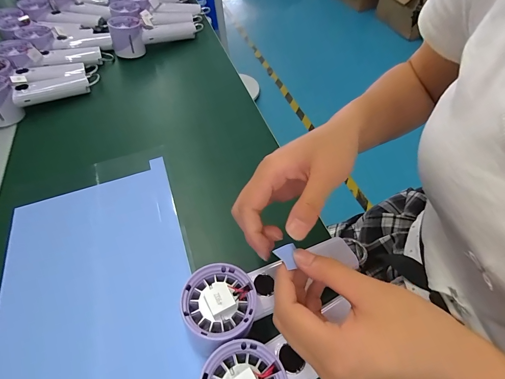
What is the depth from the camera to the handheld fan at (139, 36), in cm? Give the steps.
Opposite edges: (108, 27), (203, 27)
Real span across the line of sight ≈ 20.8 cm
Span in the image = 203 - 108 = 95 px
Focal length ≈ 290 px
Depth = focal length * real span / span in the image = 290 * 20.8 / 95 = 63.5 cm
